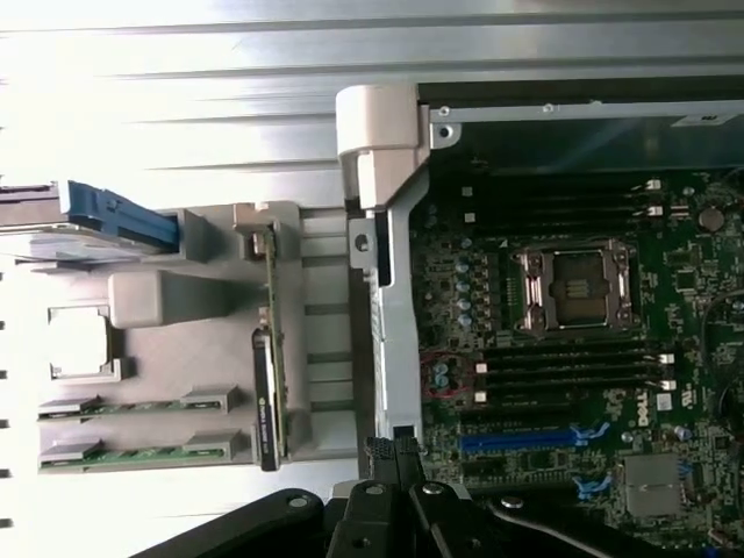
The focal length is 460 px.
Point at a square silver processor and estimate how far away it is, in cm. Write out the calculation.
Location: (577, 284)
Endpoints: (525, 291), (629, 285)
Span in the image = √((629 − 525)² + (291 − 285)²) = 104 px
Real span ≈ 8.5 cm
Distance = focal length × real span ÷ span in the image = 460 × 8.5 ÷ 104 = 37.6 cm
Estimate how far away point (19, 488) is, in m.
0.367
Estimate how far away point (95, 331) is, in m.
0.351
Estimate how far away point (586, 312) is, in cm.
36.2
